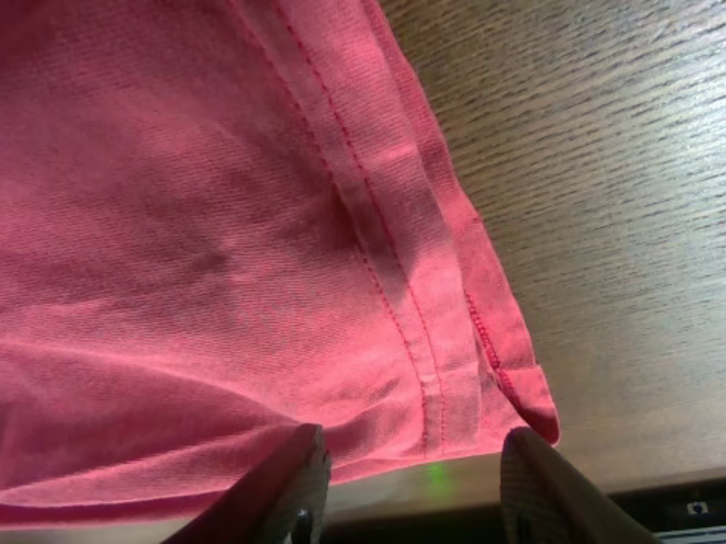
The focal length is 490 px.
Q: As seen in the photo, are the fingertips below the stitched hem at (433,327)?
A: yes
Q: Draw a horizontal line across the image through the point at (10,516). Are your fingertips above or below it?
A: above
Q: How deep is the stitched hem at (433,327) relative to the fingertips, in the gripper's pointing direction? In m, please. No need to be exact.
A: 0.04
